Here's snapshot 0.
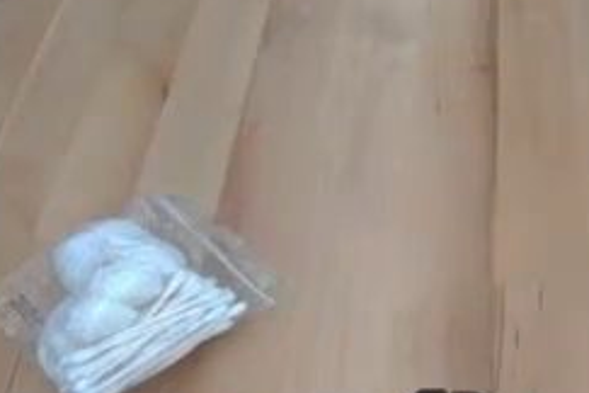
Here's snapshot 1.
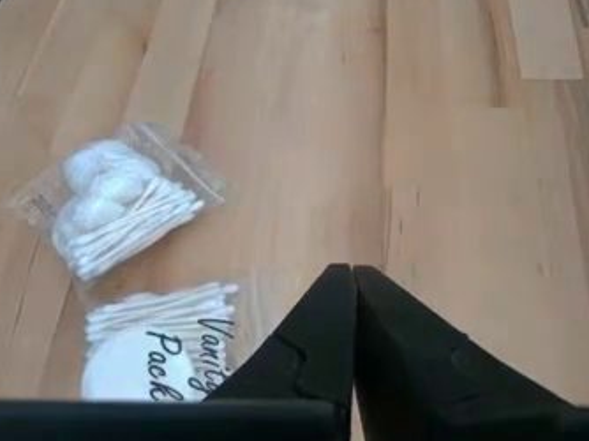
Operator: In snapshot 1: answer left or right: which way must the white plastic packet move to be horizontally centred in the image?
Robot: right
